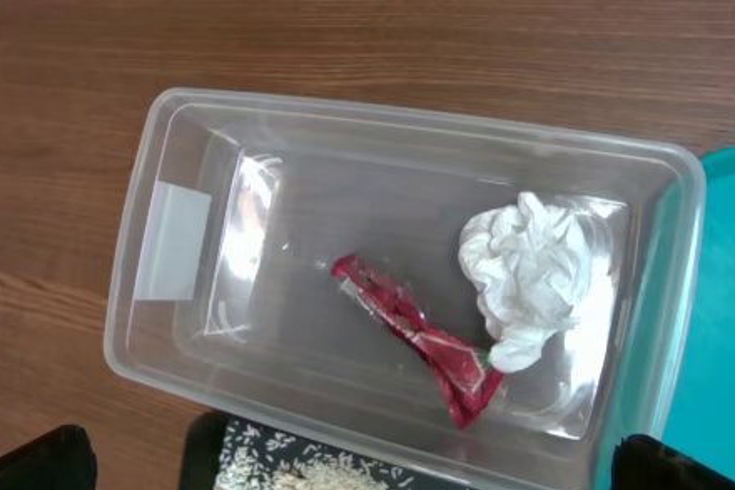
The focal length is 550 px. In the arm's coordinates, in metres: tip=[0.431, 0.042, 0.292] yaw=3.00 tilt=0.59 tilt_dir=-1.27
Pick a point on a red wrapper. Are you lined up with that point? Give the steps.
Red wrapper: pixel (466, 378)
Going straight down, the gripper lands at: (467, 345)
Offset right in the picture ~ 0.000 m
Offset up in the picture ~ -0.021 m
Picture right, in the arm's axes = (cos(yaw), sin(yaw)) = (cos(3.00), sin(3.00)) = (-0.990, 0.141)
Picture up, in the arm's axes = (-sin(yaw), cos(yaw)) = (-0.141, -0.990)
Move = offset right * picture right + offset up * picture up = 0.000 * (-0.990, 0.141) + (-0.021) * (-0.141, -0.990) = (0.003, 0.021) m
New position = tip + move = (0.431, 0.042) + (0.003, 0.021) = (0.434, 0.063) m
Distance to move = sqrt(0.003**2 + 0.021**2) = 0.021 m
Lined up (within 0.02 m)? 0.021 >= 0.02, so no
